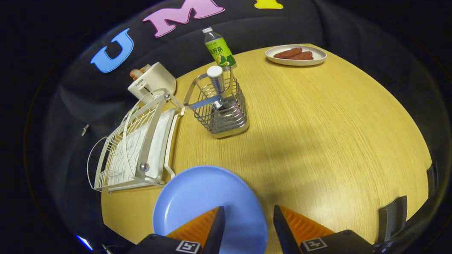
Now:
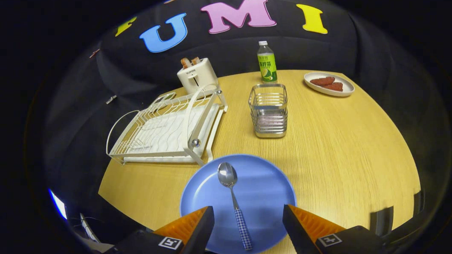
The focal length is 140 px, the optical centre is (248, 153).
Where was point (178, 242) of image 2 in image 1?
on the gripper
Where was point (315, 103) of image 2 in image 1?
[281, 78]
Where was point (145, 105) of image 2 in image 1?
[116, 126]
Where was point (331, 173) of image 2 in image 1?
[318, 167]
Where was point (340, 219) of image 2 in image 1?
[336, 224]
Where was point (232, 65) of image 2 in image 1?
[189, 61]
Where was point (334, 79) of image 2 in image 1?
[301, 49]
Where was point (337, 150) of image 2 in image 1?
[320, 132]
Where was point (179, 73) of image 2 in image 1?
[129, 87]
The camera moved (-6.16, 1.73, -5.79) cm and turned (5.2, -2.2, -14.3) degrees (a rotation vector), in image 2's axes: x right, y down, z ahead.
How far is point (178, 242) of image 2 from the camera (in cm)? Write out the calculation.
Same point in image 1: it moves with the camera, so can't triangulate
Depth ~ 6.3 cm
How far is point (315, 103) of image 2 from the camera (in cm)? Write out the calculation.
Same point in image 1: (281, 78)
Lens distortion: too large to triangulate
Depth ~ 35.2 cm
